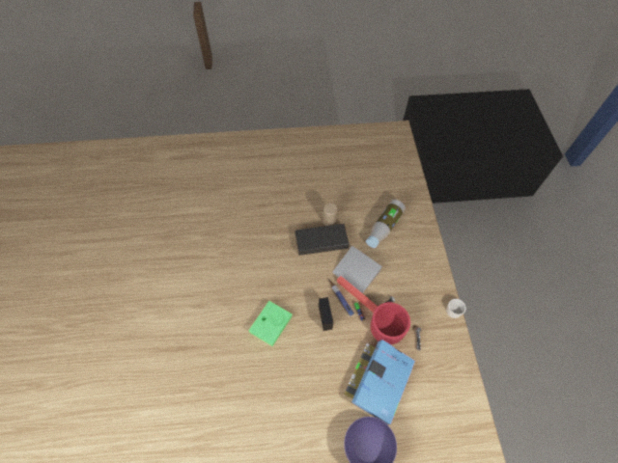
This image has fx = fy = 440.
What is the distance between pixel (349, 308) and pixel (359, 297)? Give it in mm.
Around 36 mm.

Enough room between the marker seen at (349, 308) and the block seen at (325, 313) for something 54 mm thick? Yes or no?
No.

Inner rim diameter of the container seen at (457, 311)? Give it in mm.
Around 36 mm.

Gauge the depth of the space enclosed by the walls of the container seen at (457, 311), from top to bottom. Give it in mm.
Around 23 mm.

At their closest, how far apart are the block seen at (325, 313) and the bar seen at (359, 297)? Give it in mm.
Around 60 mm.

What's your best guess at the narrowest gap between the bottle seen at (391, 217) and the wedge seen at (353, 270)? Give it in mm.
Around 36 mm.

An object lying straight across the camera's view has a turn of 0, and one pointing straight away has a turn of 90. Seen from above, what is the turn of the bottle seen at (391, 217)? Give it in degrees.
Around 56°.

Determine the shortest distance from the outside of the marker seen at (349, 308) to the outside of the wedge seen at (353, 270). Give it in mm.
Around 22 mm.

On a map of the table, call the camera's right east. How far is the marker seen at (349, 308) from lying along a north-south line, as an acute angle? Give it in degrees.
Around 31°.

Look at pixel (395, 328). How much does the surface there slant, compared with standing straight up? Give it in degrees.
Around 90°.

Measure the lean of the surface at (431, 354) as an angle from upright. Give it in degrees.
Around 90°.

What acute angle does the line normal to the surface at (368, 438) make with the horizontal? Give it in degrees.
Around 89°.

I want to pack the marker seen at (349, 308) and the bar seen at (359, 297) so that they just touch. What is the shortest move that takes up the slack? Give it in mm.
Around 10 mm.

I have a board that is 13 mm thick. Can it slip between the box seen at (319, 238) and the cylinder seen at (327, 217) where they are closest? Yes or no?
No.

